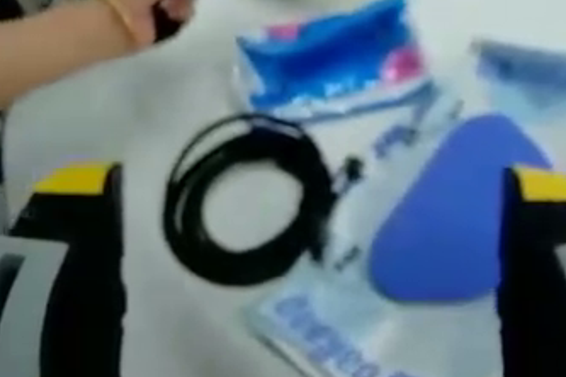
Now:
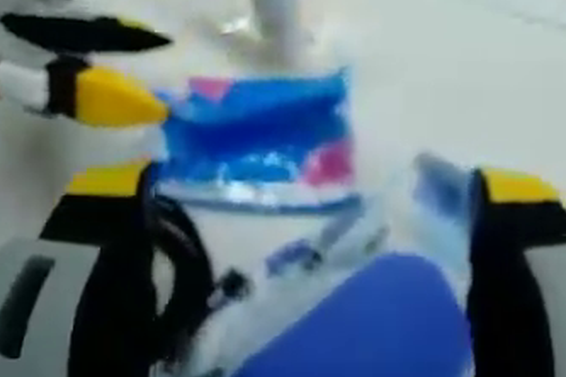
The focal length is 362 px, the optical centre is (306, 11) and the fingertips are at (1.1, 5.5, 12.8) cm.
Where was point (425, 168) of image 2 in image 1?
[482, 50]
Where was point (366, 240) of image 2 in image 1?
[448, 112]
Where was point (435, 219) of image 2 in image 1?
[498, 85]
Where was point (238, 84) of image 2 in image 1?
[308, 21]
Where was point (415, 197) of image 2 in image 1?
[478, 73]
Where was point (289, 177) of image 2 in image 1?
[370, 81]
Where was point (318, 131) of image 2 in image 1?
[386, 41]
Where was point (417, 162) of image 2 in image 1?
[473, 46]
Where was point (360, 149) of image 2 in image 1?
[424, 46]
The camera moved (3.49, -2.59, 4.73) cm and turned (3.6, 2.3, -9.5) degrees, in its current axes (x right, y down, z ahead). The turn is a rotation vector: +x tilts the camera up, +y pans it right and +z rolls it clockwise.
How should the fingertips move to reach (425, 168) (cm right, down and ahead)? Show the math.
Match in image 1: (482, 50)
Lens distortion: too large to triangulate
Depth ≈ 17.0 cm
Right of the camera ≈ 6.2 cm
Down from the camera ≈ 8.3 cm
Offset = (right, down, depth) − fingertips = (6.2, 8.3, 17.0) − (1.1, 5.5, 12.8) = (5.1, 2.8, 4.2) cm
Between the fingers? no
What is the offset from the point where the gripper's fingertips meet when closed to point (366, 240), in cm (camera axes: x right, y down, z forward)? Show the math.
Match in image 1: (448, 112)
Lens distortion: too large to triangulate
Depth ≈ 14.3 cm
Right of the camera ≈ 2.8 cm
Down from the camera ≈ 10.7 cm
Offset = (right, down, depth) − fingertips = (2.8, 10.7, 14.3) − (1.1, 5.5, 12.8) = (1.7, 5.2, 1.5) cm
Between the fingers? no
